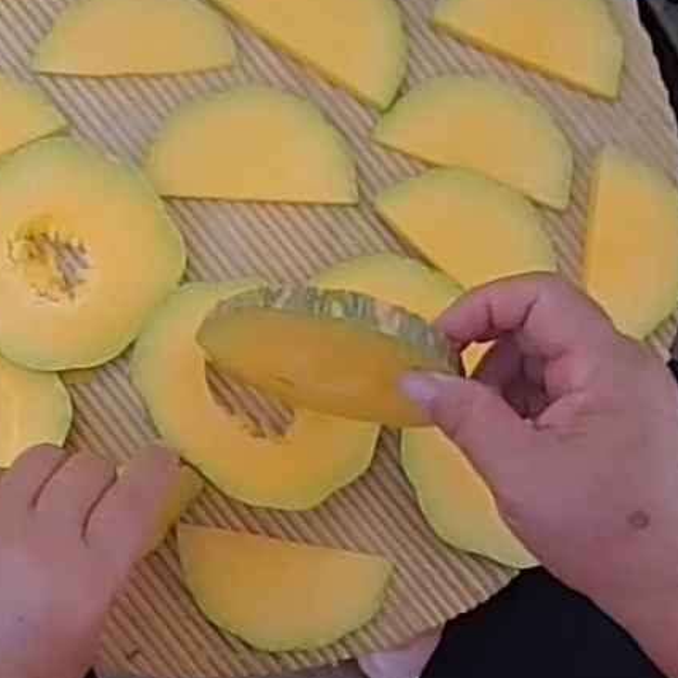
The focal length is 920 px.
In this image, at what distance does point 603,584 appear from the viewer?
319 millimetres

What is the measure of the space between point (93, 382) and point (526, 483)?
0.668 ft

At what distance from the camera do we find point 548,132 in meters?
0.496

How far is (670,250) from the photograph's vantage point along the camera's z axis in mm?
491

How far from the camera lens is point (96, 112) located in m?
0.448

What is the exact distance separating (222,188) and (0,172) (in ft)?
0.344

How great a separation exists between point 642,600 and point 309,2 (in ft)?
1.047

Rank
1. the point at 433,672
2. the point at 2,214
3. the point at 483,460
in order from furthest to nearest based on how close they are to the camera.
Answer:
1. the point at 433,672
2. the point at 2,214
3. the point at 483,460

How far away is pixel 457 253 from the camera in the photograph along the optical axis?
0.458m

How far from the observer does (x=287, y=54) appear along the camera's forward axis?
0.476 m

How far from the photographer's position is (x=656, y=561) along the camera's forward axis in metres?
0.310

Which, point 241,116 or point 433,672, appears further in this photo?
point 433,672

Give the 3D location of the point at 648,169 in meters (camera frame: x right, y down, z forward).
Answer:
(0.144, -0.078, 0.498)

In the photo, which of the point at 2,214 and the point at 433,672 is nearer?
the point at 2,214

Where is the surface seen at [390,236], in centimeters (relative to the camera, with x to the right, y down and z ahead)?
(2.2, -4.7, 46.5)

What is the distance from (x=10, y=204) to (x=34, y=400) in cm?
9.4

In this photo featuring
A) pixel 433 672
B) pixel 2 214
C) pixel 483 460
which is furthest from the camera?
pixel 433 672

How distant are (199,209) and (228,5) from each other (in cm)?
10.1

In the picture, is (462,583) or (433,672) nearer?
(462,583)

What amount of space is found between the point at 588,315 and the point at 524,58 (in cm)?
21.7

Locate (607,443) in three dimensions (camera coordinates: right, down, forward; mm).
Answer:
(84, 35, 316)

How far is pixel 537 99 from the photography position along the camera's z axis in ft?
1.638

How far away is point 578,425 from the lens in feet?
1.054
